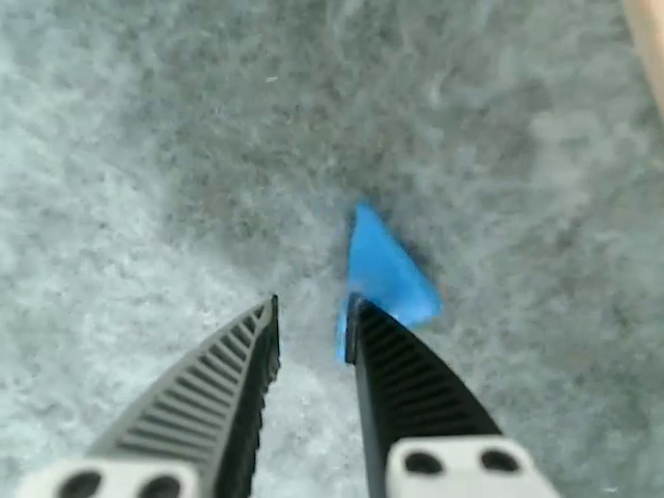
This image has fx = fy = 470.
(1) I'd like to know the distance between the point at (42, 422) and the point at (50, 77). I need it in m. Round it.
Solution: Just about 0.10 meters.
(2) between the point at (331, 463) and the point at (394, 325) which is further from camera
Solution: The point at (331, 463).
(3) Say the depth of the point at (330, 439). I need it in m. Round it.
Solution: Roughly 0.15 meters.
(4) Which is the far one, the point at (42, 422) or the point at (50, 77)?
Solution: My answer is the point at (42, 422).
